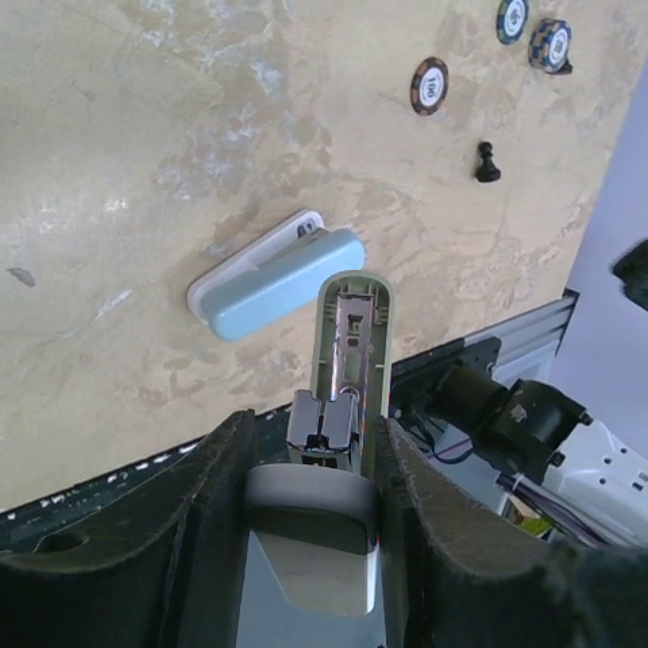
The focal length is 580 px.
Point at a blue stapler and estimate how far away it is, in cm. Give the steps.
Position in the image: (276, 280)
Endpoints: (203, 322), (348, 228)
Apparent size = √((348 - 203)² + (322 - 228)²) = 173 px
Actual size ≈ 10.5 cm
Distance from the camera = focal length × actual size / apparent size = 580 × 10.5 / 173 = 35.2 cm
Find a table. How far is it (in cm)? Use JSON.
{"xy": [103, 162], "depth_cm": 28.0}
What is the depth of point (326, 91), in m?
0.357
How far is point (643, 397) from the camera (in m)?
0.771
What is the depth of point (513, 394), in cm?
56.5
